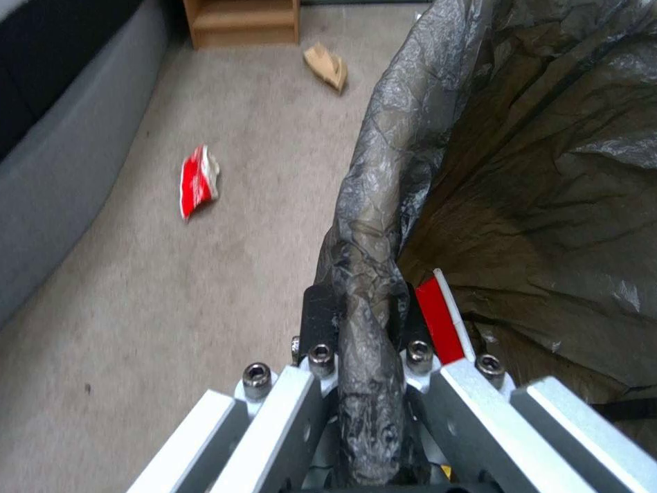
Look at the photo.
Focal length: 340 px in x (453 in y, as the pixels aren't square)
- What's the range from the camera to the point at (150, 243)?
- Looking through the camera, the point at (150, 243) is about 73.2 cm away.
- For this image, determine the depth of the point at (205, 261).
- Looking through the camera, the point at (205, 261) is about 70.5 cm away.
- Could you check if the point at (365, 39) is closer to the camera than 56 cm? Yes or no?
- no
